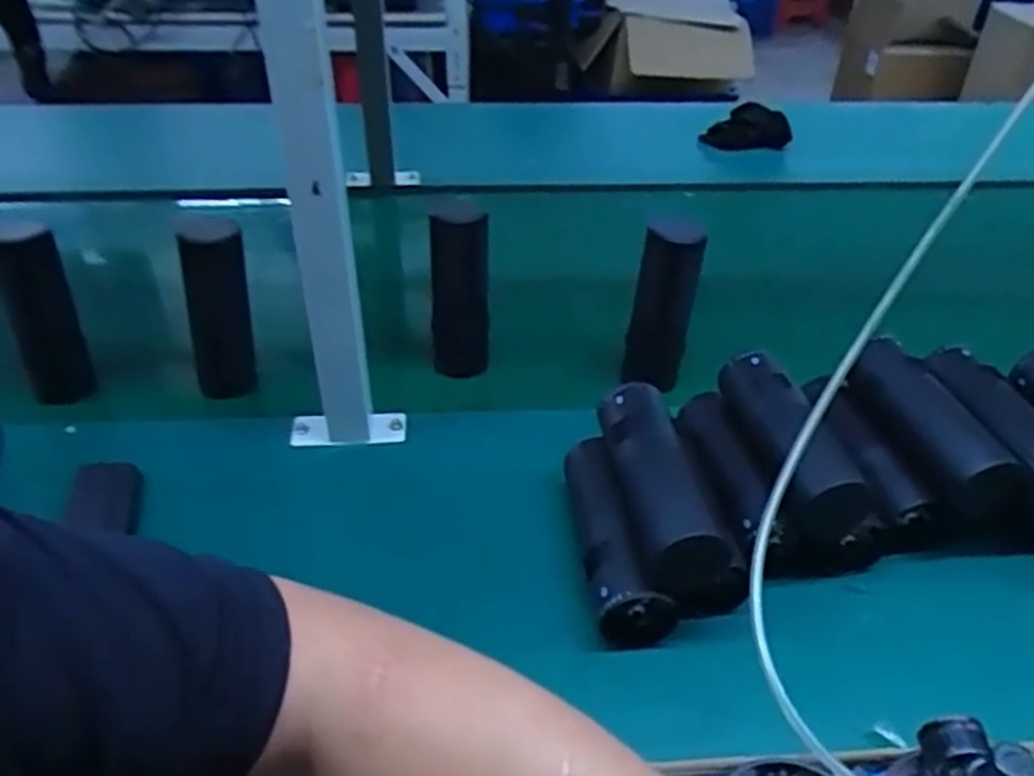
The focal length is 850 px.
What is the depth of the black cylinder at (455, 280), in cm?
78.8
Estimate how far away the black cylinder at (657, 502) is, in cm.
60.8
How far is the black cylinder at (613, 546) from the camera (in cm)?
63.2
